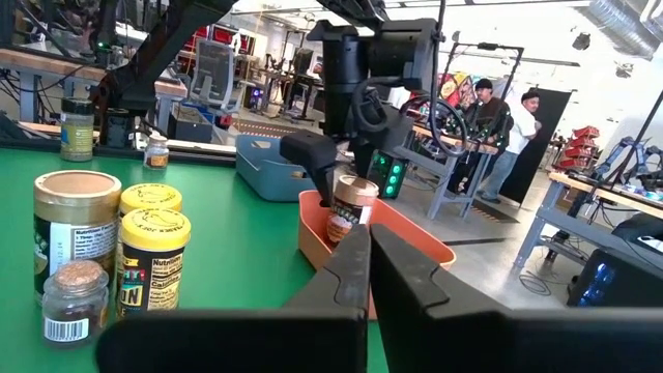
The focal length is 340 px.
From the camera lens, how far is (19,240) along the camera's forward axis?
0.37m

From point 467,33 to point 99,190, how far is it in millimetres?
5315

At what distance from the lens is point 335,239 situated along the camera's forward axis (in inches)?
19.00

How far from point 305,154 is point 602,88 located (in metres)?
5.29

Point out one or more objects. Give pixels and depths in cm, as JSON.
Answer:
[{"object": "jar", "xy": [354, 207], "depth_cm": 46.1}]

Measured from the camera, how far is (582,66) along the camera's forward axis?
14.089 feet

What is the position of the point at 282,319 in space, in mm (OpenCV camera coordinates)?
(-5, 14, 35)

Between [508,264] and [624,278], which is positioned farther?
[508,264]

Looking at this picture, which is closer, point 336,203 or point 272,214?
point 336,203

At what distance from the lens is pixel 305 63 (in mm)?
4783

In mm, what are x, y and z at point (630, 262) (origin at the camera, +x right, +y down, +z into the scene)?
(1880, 479, 2079)

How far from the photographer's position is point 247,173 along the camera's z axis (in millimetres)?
704

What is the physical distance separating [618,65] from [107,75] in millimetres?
5469

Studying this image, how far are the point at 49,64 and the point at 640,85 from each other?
18.718 feet

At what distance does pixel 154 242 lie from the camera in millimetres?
252

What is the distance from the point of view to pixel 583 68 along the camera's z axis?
432.1 centimetres

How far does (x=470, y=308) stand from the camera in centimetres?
5.9

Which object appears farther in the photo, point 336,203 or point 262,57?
point 262,57
